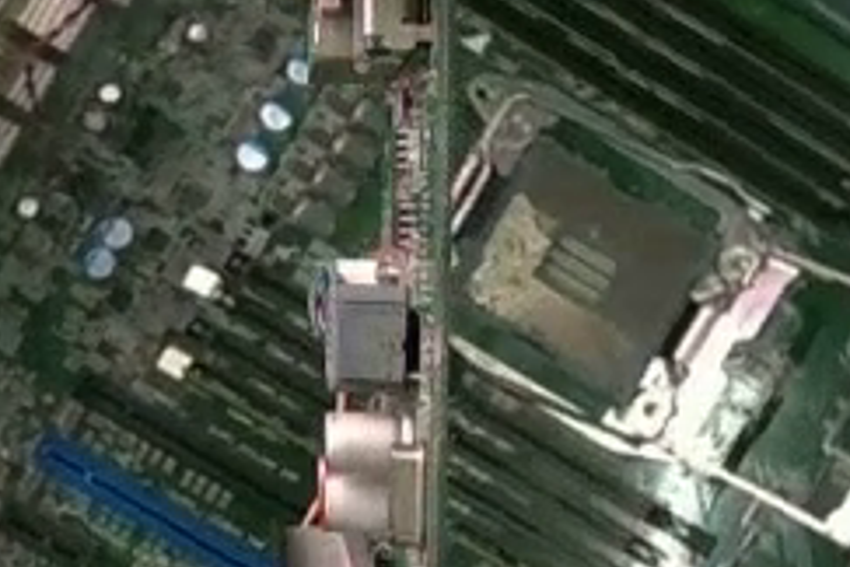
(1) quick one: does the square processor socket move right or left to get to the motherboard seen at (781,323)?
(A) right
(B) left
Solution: (A) right
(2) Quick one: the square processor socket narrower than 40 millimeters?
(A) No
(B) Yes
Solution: (A) No
